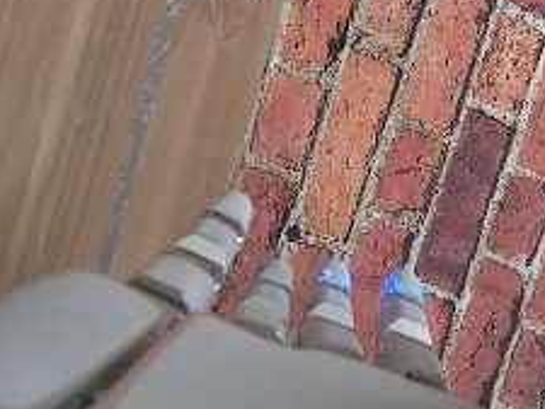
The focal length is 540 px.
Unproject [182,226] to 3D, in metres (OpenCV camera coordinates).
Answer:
(-0.065, 0.017, 0.449)

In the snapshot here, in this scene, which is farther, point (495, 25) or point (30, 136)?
point (495, 25)

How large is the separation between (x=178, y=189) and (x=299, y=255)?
193mm

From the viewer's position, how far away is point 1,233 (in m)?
0.23

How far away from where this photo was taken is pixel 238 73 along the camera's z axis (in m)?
0.47

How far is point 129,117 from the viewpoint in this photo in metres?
0.30

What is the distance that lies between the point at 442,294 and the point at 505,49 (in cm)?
24.9

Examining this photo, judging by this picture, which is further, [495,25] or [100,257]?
[495,25]

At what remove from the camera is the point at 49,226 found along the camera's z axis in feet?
0.85

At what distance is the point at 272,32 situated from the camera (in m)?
0.54

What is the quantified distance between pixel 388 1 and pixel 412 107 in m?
0.10

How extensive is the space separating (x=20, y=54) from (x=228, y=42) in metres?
0.23

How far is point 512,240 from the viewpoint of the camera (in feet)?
1.77

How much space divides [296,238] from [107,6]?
35.1 cm

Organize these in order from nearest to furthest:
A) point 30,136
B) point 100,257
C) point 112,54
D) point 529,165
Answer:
1. point 30,136
2. point 112,54
3. point 100,257
4. point 529,165

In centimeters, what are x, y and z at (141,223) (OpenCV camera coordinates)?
(-7.7, 1.2, 36.4)

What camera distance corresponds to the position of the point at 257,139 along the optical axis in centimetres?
57.3

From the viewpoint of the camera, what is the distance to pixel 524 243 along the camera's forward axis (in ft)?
1.76

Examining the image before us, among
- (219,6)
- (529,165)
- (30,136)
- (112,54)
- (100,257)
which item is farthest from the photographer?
(529,165)

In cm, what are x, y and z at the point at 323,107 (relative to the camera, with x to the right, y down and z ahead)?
(5.6, -9.2, 56.2)

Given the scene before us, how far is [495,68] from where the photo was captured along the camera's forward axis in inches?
21.05

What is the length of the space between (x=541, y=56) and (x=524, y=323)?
26.6cm

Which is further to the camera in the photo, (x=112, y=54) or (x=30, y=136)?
(x=112, y=54)
